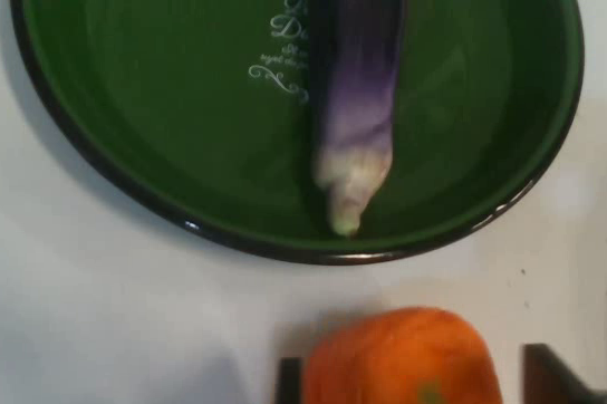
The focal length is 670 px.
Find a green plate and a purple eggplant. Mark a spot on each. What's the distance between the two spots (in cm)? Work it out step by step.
Green plate: pixel (179, 95), depth ≈ 26.6 cm
Purple eggplant: pixel (355, 34), depth ≈ 25.5 cm
Difference in the image plane ≈ 7.1 cm
Depth difference = 26.6 - 25.5 = 1.1 cm
Straight-line distance = √(difference in the image plane² + depth difference²) = √(7.1² + 1.1²) = 7.2 cm
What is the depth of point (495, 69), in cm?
29.0
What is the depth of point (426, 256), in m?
0.266
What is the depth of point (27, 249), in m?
0.239
